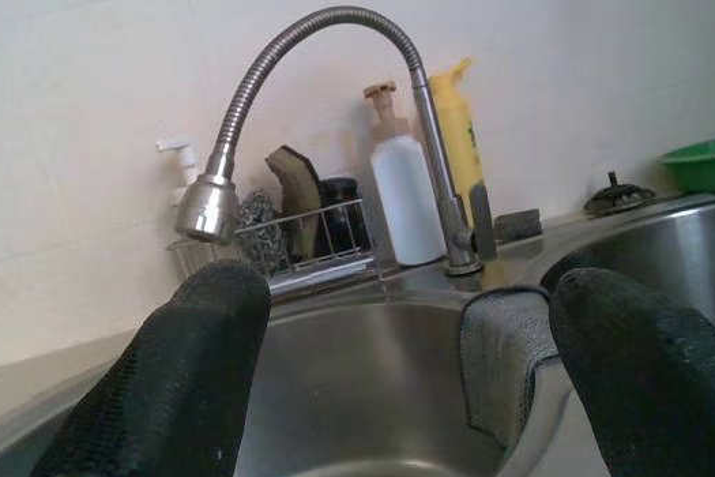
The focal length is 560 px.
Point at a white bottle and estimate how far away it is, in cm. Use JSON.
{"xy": [402, 175], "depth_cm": 57.3}
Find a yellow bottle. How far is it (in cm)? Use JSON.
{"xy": [452, 109], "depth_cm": 58.5}
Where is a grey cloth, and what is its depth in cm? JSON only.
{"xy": [504, 338], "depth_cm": 36.3}
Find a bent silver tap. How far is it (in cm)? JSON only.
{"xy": [207, 207], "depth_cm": 36.6}
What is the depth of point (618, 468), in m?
0.08
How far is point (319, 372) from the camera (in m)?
0.53
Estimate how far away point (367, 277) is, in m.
0.58
